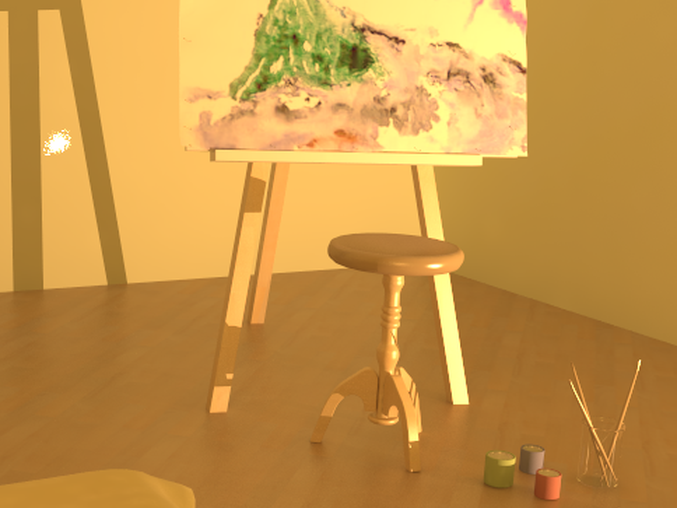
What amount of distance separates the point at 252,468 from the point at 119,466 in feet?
1.09

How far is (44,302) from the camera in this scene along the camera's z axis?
15.2ft

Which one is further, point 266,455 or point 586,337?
point 586,337

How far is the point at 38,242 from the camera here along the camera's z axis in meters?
4.80

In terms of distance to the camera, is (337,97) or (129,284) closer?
(337,97)

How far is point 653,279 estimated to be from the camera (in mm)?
4709

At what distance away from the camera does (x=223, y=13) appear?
3446 millimetres

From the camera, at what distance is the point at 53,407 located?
344 centimetres

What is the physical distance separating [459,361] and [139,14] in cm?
203

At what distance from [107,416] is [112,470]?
1.57 meters

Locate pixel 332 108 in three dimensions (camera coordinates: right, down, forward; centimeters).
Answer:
(-2, -41, 354)

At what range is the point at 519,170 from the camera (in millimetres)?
5287

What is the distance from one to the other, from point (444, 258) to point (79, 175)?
2184 mm

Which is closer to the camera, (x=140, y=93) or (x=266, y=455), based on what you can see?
(x=266, y=455)

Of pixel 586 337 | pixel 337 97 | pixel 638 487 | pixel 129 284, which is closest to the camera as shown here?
pixel 638 487

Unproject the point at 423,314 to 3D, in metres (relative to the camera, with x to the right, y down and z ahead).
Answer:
(0.33, 0.23, 4.86)

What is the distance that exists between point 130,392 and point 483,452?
1.04 metres

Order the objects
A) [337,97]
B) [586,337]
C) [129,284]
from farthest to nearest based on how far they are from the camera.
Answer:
[129,284], [586,337], [337,97]

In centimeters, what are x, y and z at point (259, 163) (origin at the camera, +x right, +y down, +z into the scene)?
(-23, -26, 353)

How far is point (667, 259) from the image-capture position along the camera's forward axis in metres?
4.65

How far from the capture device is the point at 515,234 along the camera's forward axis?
5.33 meters

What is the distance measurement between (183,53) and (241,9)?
0.69 ft

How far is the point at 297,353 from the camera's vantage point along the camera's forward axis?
4175mm
